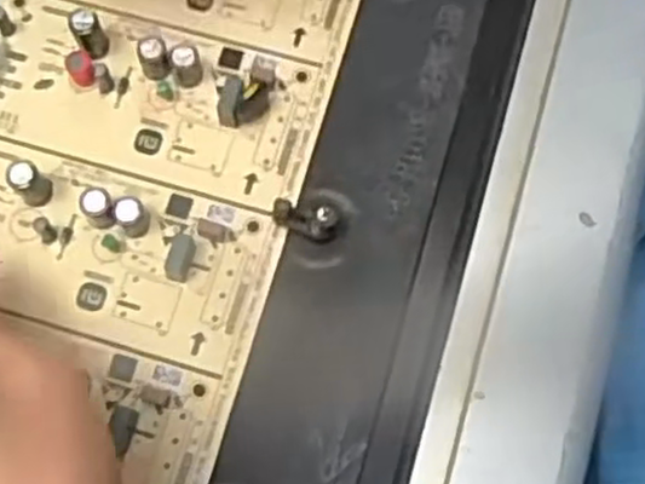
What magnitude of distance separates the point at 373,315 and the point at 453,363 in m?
0.03

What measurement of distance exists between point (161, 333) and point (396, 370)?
0.08m

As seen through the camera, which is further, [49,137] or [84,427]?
[49,137]

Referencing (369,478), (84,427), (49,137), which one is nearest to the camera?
(84,427)

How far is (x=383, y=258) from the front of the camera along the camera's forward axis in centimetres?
28.8

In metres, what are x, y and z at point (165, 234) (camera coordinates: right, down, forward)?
(-0.053, -0.003, 0.287)

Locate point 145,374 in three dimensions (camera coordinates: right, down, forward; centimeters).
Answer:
(-5.7, 4.2, 27.2)

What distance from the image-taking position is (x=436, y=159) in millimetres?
298

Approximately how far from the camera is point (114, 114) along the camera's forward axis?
29.8 cm

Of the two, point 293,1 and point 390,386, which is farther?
point 293,1

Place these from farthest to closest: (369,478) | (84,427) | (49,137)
1. (49,137)
2. (369,478)
3. (84,427)

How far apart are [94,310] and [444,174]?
0.12m

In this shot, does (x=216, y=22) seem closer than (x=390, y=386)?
No

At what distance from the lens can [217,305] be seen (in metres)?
0.28

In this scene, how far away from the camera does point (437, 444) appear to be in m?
0.27

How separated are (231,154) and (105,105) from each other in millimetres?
48

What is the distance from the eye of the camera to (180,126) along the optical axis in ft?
0.98

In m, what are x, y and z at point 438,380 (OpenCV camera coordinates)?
(0.036, 0.044, 0.275)

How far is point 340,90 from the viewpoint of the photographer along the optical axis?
0.31m

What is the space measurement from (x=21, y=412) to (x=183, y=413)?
8.7 centimetres

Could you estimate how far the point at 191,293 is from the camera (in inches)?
11.09

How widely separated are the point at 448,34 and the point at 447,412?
0.440ft

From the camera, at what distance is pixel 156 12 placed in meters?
0.31
